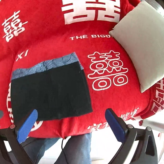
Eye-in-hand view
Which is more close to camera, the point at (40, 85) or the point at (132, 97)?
The point at (40, 85).

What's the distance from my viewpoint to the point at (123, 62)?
34 centimetres.

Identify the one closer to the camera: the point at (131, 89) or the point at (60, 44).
The point at (131, 89).

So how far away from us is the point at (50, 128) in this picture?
26 centimetres.

